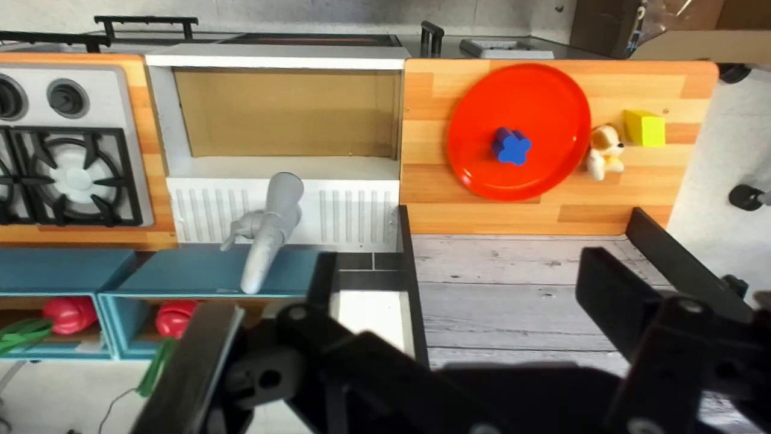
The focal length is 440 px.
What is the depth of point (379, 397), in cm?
8.0
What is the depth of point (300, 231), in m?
0.645
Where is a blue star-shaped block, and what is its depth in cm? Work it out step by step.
Pixel: (512, 147)
Edge pixels: (493, 142), (528, 151)
Apparent size = sqrt((528 - 493)**2 + (151 - 142)**2) = 36 px
Physical size ~ 4.6 cm
Distance from the camera = focal length * physical size / apparent size = 440 * 4.6 / 36 = 56.2 cm
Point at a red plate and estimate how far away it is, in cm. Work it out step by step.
Pixel: (542, 108)
Edge pixels: (460, 181), (576, 84)
Apparent size = sqrt((576 - 460)**2 + (181 - 84)**2) = 151 px
Physical size ~ 18.5 cm
Distance from the camera = focal length * physical size / apparent size = 440 * 18.5 / 151 = 53.9 cm
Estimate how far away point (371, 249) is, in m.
0.657
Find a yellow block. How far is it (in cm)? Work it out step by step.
Pixel: (644, 127)
Edge pixels: (643, 110), (643, 146)
Apparent size = 146 - 110 = 36 px
Physical size ~ 4.6 cm
Distance from the camera = focal length * physical size / apparent size = 440 * 4.6 / 36 = 56.2 cm
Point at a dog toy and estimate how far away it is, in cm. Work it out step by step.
Pixel: (604, 150)
Edge pixels: (604, 125), (605, 175)
Apparent size = sqrt((605 - 604)**2 + (175 - 125)**2) = 50 px
Physical size ~ 6.7 cm
Distance from the camera = focal length * physical size / apparent size = 440 * 6.7 / 50 = 59.0 cm
